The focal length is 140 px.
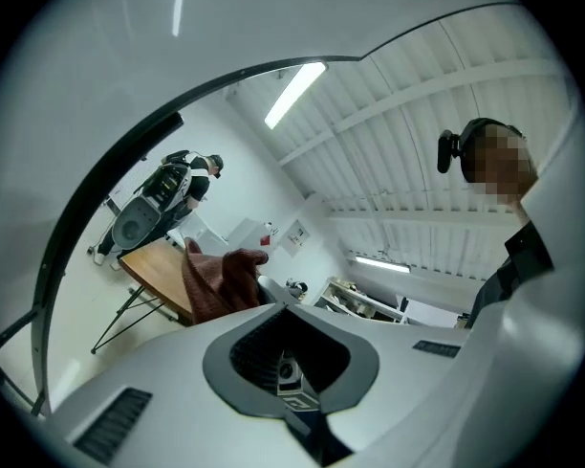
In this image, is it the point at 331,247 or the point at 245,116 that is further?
the point at 331,247

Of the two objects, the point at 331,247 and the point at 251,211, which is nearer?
the point at 251,211

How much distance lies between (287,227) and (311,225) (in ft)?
1.851

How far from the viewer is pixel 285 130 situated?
2.061m

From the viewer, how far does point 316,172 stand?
245.1 centimetres

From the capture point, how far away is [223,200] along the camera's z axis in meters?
2.127

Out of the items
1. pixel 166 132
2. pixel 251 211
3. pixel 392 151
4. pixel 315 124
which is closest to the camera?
pixel 166 132

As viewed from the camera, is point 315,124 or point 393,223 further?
point 393,223

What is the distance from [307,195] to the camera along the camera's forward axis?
3019mm

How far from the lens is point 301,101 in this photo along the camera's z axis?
58.29 inches

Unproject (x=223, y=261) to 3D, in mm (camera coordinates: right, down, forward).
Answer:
(-75, 31, 146)

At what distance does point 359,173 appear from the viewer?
1.890m

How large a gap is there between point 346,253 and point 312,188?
211.6cm

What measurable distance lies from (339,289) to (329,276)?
44.5cm

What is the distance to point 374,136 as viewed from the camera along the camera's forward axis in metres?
1.337

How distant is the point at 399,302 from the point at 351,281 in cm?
169.1

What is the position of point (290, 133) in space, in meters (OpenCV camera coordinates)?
(-0.031, -1.639, 2.061)

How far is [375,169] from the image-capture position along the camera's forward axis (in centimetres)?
168.0

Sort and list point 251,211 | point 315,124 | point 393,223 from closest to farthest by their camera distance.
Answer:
point 315,124 → point 393,223 → point 251,211

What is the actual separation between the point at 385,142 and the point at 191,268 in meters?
1.965

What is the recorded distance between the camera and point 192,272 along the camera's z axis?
0.459 feet

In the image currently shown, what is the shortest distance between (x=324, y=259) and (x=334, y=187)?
1.701 metres

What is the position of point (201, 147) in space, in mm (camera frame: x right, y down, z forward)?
(-1431, -1353, 1822)
